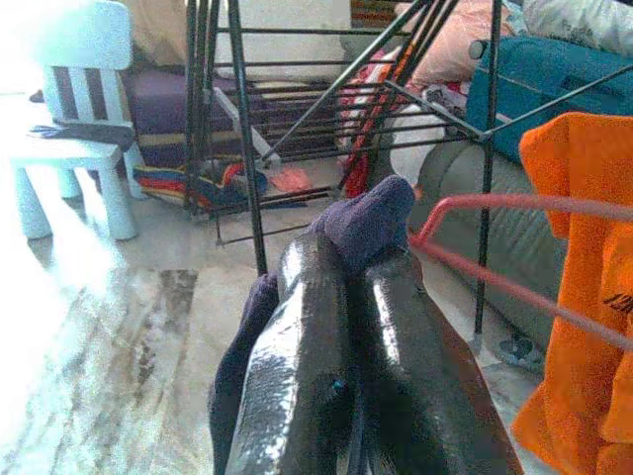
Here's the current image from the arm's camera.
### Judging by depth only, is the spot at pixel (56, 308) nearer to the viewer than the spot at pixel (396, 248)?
nope

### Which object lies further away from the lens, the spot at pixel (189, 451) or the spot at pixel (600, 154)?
the spot at pixel (189, 451)

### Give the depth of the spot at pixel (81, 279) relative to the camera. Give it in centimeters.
about 104.5cm

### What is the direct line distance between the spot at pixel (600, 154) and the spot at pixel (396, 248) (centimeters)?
about 41.0cm

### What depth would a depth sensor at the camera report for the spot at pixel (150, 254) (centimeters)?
about 114.4cm

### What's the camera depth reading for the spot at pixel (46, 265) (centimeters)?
about 107.1cm

